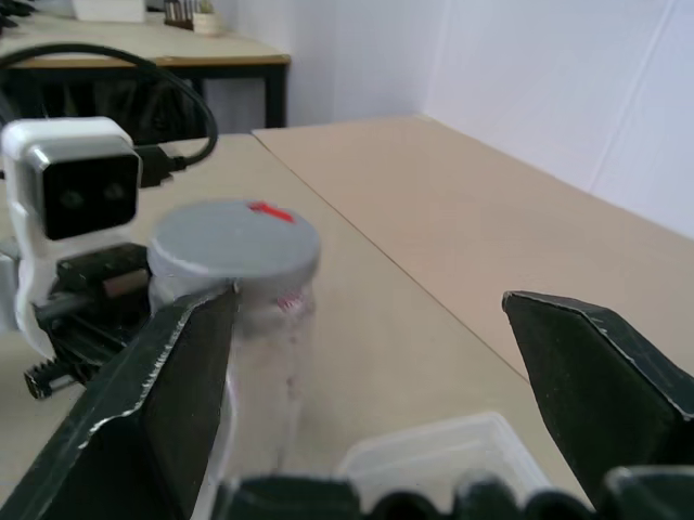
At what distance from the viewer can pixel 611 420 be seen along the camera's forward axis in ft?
0.220

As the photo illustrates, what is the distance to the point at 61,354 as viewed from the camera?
0.184 meters

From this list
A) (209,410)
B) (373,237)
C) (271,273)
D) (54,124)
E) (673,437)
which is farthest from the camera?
(373,237)

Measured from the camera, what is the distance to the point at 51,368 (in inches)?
7.45

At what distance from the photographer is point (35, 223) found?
0.575ft

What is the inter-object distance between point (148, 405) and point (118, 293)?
14.3 centimetres

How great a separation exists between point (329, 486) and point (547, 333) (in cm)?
5.6

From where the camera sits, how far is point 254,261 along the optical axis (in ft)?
0.384

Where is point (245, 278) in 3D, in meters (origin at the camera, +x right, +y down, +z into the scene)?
(-0.024, 0.006, 0.114)

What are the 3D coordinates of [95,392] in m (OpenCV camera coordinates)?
(-0.034, 0.019, 0.060)

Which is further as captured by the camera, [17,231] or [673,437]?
[17,231]

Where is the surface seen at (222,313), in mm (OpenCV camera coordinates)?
(-25, 12, 94)

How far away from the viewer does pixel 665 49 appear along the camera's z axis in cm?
61.1

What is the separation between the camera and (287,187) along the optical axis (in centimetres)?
61.6

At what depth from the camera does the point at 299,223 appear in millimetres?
142

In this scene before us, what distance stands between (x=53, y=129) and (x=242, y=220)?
0.101 m

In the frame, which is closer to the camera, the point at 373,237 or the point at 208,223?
the point at 208,223

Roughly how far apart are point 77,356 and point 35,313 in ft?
0.087

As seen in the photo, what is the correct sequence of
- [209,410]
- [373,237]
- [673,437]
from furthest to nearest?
[373,237], [209,410], [673,437]

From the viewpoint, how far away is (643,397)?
61mm

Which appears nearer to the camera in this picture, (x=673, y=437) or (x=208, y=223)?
(x=673, y=437)

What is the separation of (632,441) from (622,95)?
0.784 m

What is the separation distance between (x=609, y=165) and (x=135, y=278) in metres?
0.770
